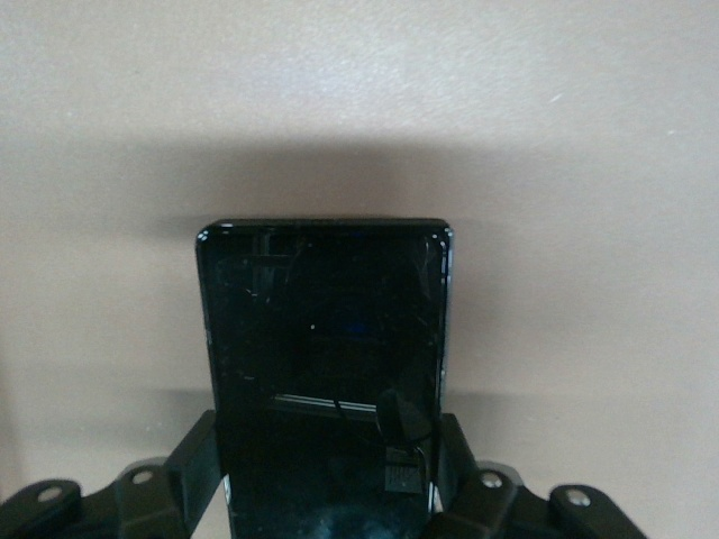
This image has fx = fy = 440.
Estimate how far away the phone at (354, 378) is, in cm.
12.8
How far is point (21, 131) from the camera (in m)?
0.130
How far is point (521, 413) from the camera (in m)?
0.154
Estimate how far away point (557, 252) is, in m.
0.137
